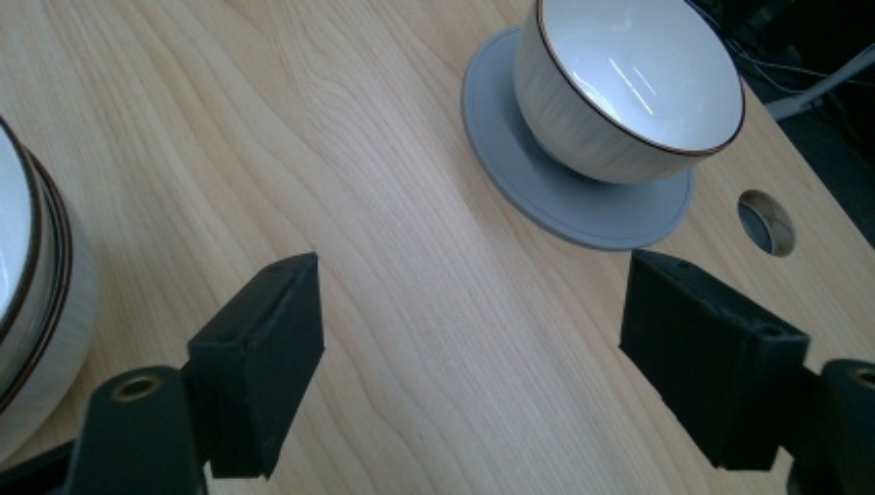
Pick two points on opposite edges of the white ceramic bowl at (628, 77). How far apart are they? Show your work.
Real size ≈ 11.7 cm
Edges: (516, 91), (741, 91)
Size in pixels = 741 - 516 = 225 px
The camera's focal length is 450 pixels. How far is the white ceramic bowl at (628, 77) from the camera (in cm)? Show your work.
Distance = focal length × real size / size in pixels = 450 × 11.7 / 225 = 23.4 cm
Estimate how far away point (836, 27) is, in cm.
186.0
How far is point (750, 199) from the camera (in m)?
0.321
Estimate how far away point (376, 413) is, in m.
0.181
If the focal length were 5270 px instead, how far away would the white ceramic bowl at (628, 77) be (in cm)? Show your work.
Distance = focal length × real size / size in pixels = 5270 × 11.7 / 225 = 274.0 cm
